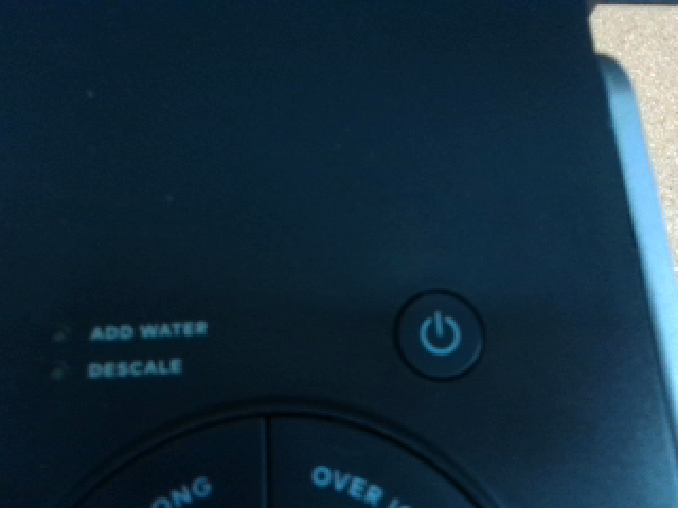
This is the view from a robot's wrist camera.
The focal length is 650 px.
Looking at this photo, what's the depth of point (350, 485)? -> 8.0 centimetres
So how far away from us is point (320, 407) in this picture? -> 8.3 centimetres
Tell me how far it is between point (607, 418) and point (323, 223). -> 4.6 centimetres
